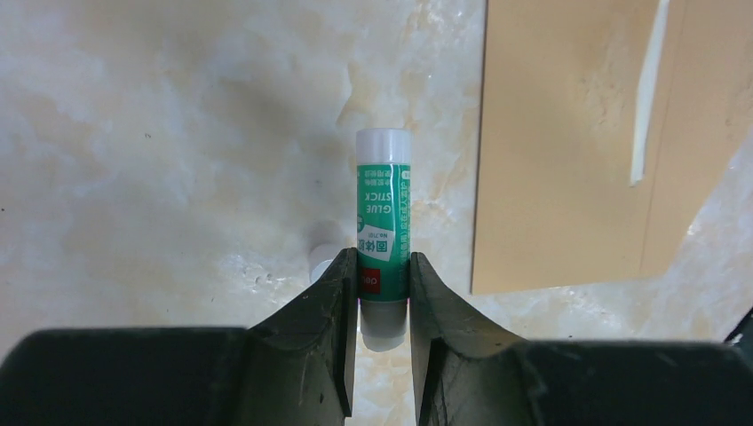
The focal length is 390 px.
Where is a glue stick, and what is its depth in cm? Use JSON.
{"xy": [383, 144], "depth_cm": 12.9}
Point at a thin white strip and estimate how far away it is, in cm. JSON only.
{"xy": [649, 73], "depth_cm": 19.7}
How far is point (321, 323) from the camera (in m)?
0.079
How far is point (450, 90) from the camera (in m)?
0.180
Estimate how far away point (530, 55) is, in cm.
18.2
